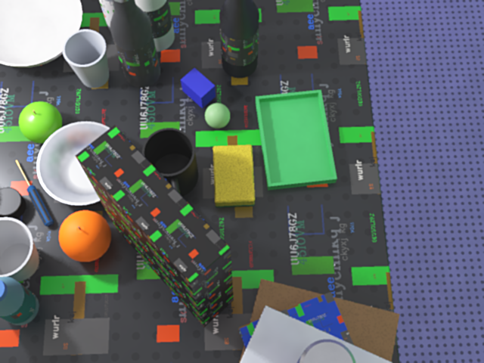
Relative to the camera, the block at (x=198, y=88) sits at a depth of 110.8 centimeters.
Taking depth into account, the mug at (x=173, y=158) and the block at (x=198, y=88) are 11.9 centimeters apart.
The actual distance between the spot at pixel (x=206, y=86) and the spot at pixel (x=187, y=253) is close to 42.5 centimeters.
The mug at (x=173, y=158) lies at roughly 109.9 centimeters from the camera.
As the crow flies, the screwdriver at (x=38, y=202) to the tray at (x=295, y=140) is 41.1 centimeters.
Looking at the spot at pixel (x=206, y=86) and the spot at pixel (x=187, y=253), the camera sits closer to the spot at pixel (x=187, y=253).
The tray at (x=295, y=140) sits 111.2 centimeters from the camera.
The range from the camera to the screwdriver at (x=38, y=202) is 106.2 centimeters.
